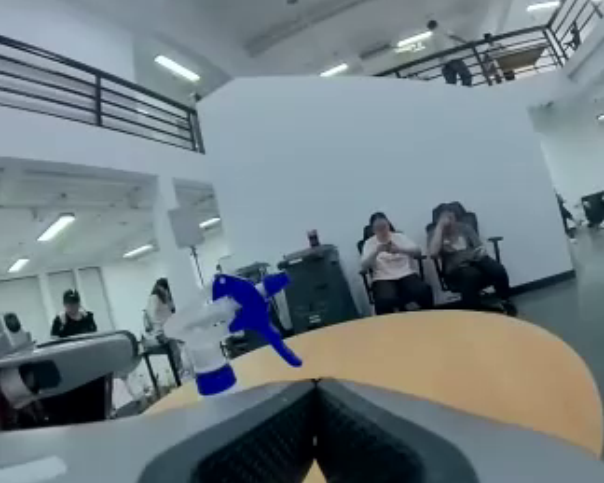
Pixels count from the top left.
[request] Quick sanity check: point [513, 94] more than 5 ft out from the camera?
[reply] yep
[request] Quick sanity check: point [220, 96] more than 20 ft out from the camera?
[reply] nope
[request] Quick sanity check: point [472, 163] more than 3 ft out from the camera?
[reply] yep
[request] Quick sanity check: point [267, 86] more than 20 ft out from the camera?
[reply] nope
[request] Quick sanity check: point [148, 62] more than 5 ft out from the camera?
[reply] yep
[request] Quick sanity check: point [375, 172] more than 4.6 ft out from the camera?
[reply] yep
[request] Estimate depth: point [446, 383]. [feet] Digits only.
[reply] 1.2
[request] need distance point [220, 96] to point [148, 62]
[feet] Digits only.
[reply] 7.4
